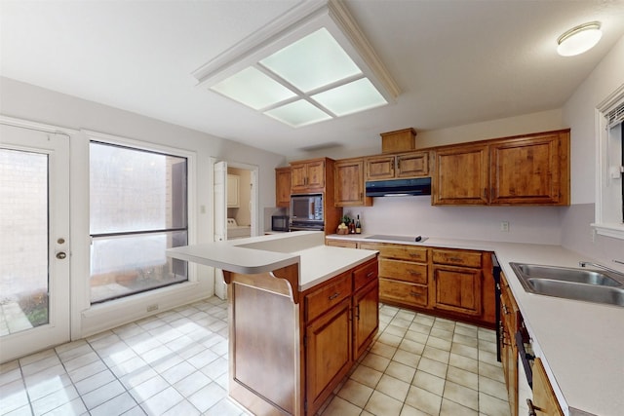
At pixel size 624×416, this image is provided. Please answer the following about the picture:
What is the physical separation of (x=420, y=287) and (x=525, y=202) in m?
1.51

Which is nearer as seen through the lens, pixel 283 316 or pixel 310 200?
pixel 283 316

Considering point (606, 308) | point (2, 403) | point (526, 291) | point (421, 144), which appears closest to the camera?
point (606, 308)

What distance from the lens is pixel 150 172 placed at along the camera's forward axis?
3.11 meters

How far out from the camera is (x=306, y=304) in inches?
52.7

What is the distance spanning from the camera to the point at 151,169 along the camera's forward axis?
311 cm

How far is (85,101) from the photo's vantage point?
2.48 m

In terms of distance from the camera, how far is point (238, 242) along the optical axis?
6.04 ft

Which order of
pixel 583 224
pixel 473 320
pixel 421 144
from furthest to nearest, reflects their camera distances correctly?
pixel 421 144 > pixel 473 320 > pixel 583 224

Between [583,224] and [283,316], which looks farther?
[583,224]

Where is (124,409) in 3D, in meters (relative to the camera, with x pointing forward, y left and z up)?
(1.57, 1.26, -1.35)

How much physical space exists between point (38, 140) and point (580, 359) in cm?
386

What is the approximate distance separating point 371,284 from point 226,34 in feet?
7.32

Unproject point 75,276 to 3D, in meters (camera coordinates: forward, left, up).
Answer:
(2.42, 2.44, -0.70)

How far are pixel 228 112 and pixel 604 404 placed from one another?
3.20 meters

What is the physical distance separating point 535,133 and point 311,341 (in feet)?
10.3

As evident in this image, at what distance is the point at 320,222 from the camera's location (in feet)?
12.8

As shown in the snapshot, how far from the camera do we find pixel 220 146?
148 inches

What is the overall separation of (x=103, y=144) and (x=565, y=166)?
5.03 meters

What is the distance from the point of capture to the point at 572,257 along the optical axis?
202cm

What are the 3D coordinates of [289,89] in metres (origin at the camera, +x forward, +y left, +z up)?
(2.14, 0.21, 1.09)

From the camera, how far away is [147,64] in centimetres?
189

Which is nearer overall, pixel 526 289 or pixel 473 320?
pixel 526 289
